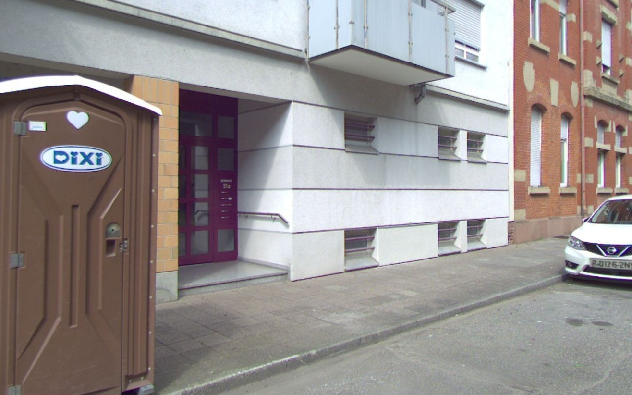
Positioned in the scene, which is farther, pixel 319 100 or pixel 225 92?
pixel 319 100

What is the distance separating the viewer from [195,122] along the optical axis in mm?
10021

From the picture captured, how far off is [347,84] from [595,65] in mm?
12604

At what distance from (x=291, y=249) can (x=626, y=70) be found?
59.0 ft

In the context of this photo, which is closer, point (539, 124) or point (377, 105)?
point (377, 105)

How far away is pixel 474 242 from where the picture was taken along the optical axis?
1183 centimetres

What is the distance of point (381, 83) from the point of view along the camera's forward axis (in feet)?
30.0

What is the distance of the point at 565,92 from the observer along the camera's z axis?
15.4 meters

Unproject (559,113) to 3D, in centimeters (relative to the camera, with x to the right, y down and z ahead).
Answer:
(755, -253, 1503)

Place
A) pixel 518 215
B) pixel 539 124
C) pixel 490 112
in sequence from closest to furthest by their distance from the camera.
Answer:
pixel 490 112, pixel 518 215, pixel 539 124

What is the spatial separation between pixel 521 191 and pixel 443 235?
3.72 m

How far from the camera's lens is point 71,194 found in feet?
10.1

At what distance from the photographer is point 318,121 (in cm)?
804

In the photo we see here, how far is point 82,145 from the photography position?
311 centimetres

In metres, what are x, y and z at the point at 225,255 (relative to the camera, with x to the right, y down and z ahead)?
(-1.64, 1.01, 8.58)

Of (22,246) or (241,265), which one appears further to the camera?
(241,265)

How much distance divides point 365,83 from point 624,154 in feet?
51.8

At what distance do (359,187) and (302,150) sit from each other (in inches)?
58.2

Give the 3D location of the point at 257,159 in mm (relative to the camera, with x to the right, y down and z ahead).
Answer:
(-1047, -654, 8381)

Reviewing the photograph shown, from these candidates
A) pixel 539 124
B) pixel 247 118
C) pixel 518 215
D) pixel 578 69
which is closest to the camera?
pixel 247 118

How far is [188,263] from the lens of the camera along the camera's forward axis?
26.6ft

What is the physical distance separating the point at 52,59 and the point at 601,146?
18147 mm

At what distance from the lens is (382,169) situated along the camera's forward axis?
9218mm
